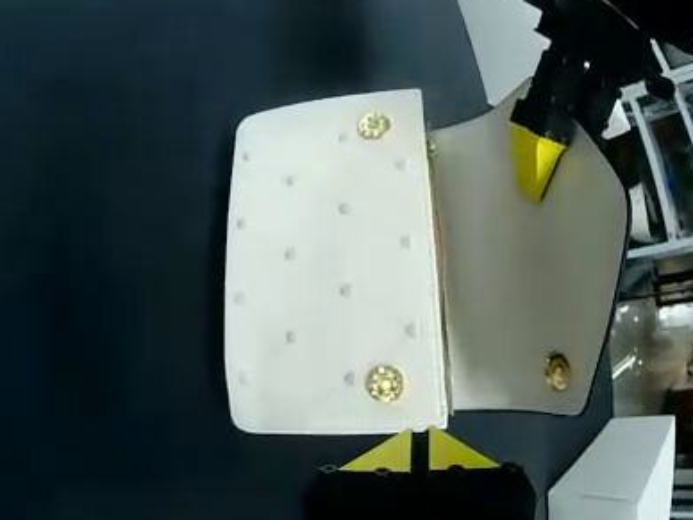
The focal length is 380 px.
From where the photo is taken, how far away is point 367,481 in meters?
0.075

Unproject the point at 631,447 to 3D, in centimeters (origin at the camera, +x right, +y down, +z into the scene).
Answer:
(45.7, 31.0, 43.2)

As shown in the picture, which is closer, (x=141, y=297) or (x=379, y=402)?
(x=379, y=402)

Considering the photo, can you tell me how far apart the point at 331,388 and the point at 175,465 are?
12.8 cm

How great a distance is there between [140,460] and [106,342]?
0.076m

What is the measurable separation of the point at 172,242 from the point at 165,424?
11.8cm

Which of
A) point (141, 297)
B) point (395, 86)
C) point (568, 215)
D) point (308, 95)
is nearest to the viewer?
point (568, 215)

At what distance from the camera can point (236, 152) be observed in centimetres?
23.8

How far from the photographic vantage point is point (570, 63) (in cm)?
14.3

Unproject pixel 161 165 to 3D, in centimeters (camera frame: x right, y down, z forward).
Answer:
(-13.4, -6.8, 24.2)

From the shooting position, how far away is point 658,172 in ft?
6.272

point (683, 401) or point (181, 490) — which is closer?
point (181, 490)

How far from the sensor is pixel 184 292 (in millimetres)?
237

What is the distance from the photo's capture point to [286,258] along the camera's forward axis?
0.686 feet

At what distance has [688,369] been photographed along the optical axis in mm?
2582

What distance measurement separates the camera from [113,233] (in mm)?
216

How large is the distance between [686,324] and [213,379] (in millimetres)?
4270

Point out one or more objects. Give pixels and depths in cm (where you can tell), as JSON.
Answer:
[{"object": "dark table", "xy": [61, 202]}, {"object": "white bag", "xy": [336, 265], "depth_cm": 20.0}]
